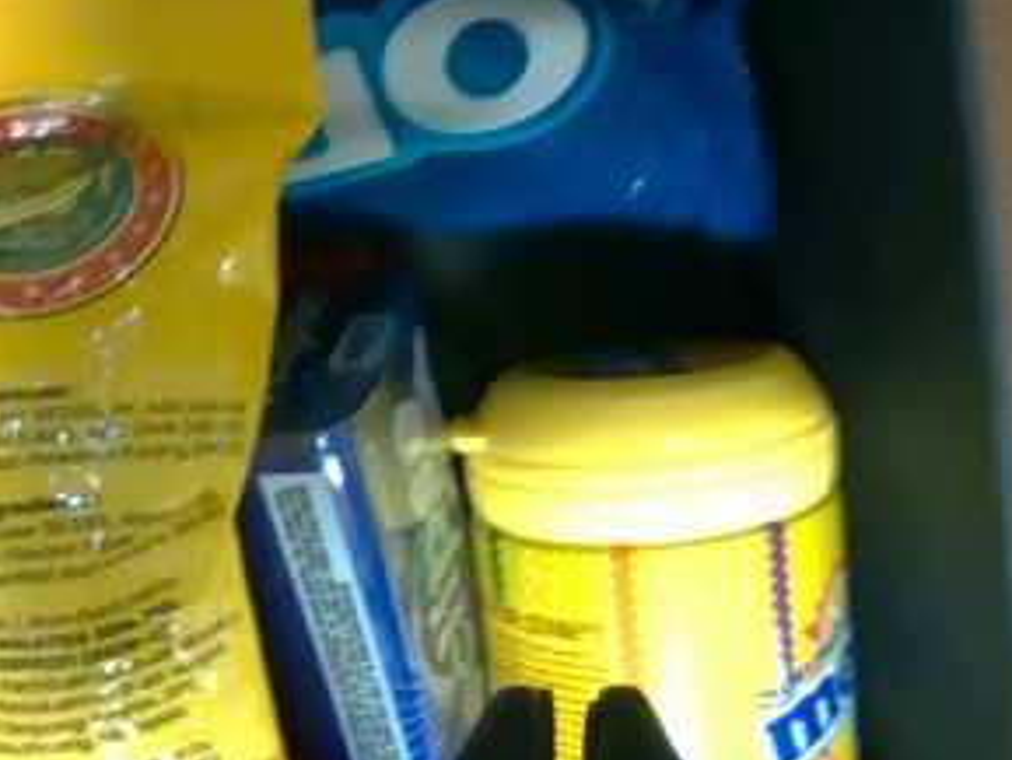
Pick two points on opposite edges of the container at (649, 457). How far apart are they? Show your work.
True span ≈ 5.2 cm
Edge pixels: (491, 668), (847, 642)
Apparent span = sqrt((847 - 491)^2 + (668 - 642)^2) = 357 px
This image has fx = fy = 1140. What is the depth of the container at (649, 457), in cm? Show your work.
Distance = focal length * true span / apparent span = 1140 * 5.2 / 357 = 16.6 cm
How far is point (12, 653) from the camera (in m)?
0.11
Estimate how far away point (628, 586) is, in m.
0.16
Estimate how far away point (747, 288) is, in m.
0.20
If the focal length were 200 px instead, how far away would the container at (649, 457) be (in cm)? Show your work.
Distance = focal length * true span / apparent span = 200 * 5.2 / 357 = 2.9 cm
